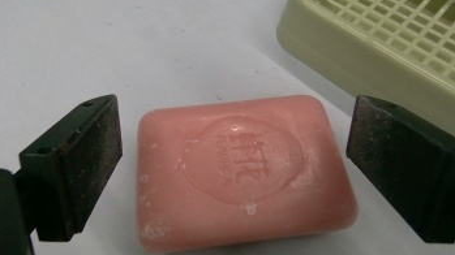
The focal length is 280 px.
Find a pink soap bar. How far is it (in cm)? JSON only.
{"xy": [244, 181], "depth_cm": 9.9}
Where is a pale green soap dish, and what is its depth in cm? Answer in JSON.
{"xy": [382, 25], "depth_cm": 15.6}
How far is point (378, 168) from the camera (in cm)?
8.2
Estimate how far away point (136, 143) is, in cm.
13.7
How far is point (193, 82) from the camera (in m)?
0.154
